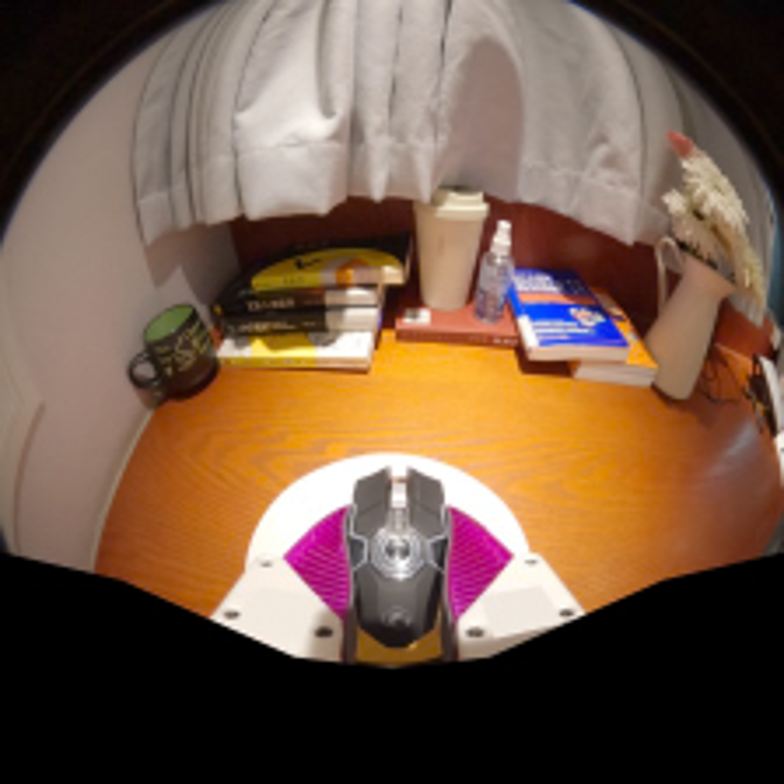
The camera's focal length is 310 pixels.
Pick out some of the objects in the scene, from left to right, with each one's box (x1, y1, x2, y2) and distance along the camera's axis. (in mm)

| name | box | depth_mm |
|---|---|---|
| black mug | [126, 304, 220, 402] | 296 |
| book | [214, 280, 382, 318] | 375 |
| book | [217, 329, 378, 371] | 351 |
| book | [220, 308, 382, 336] | 365 |
| book | [238, 231, 413, 290] | 369 |
| white round plate | [245, 452, 528, 567] | 250 |
| book | [396, 287, 522, 346] | 390 |
| white travel cup | [413, 189, 490, 312] | 309 |
| clear spray bottle | [476, 220, 514, 322] | 326 |
| book | [508, 270, 630, 360] | 352 |
| book | [570, 287, 658, 388] | 315 |

